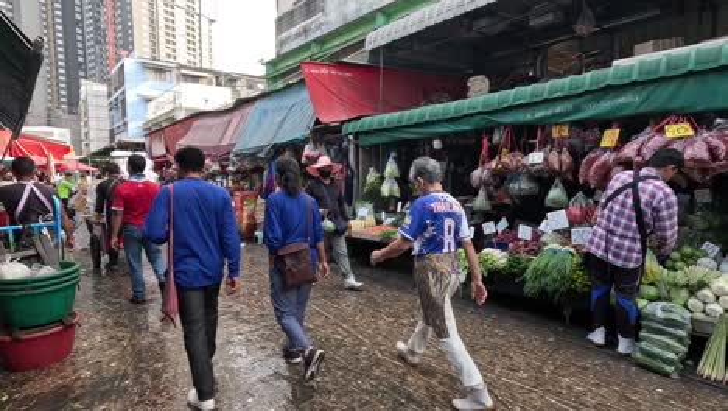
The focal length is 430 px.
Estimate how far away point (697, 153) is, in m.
4.195
